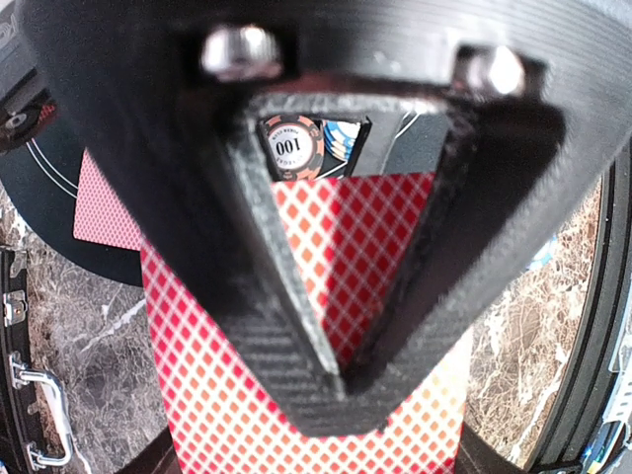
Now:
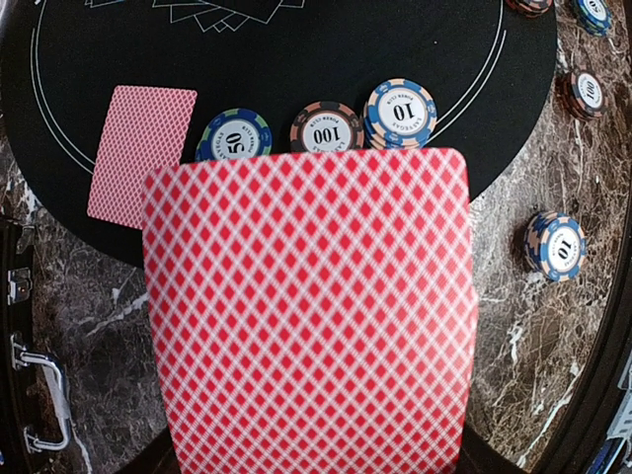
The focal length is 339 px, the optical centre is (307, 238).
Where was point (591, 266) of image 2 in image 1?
[567, 251]
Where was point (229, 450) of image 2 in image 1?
moved
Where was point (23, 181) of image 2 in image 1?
[13, 208]
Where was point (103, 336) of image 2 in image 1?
[96, 351]
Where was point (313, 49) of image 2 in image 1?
hidden
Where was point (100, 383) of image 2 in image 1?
[96, 397]
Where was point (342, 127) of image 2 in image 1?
[302, 138]
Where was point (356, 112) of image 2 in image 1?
[316, 122]
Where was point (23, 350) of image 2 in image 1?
[22, 369]
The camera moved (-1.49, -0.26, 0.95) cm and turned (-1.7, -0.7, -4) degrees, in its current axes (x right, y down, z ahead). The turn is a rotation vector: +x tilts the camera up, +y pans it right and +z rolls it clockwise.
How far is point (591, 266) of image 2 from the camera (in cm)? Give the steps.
In image 1: (567, 251)
Lens distortion: too large to triangulate
Depth ≈ 18.8 cm
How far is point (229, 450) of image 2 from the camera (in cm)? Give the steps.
In image 1: it moved, so can't triangulate
Depth ≈ 6.2 cm
